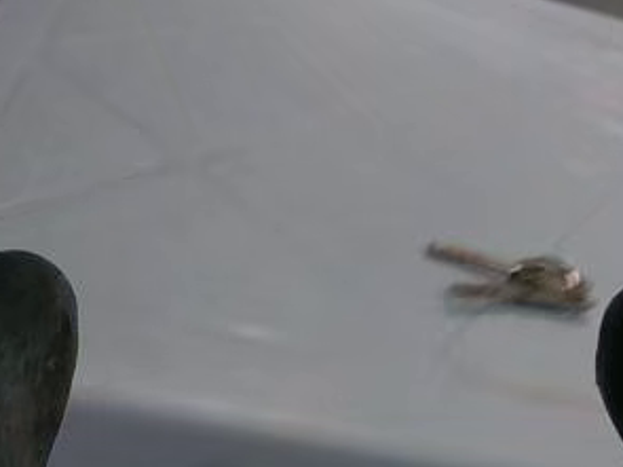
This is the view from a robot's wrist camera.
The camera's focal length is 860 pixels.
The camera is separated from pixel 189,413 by 19.1 centimeters.
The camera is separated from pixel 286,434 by 19.5 centimeters.
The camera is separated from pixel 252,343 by 22.1 centimeters.
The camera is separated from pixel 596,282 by 31.8 centimeters.
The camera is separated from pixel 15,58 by 34.3 centimeters.
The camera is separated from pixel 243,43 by 46.4 centimeters.
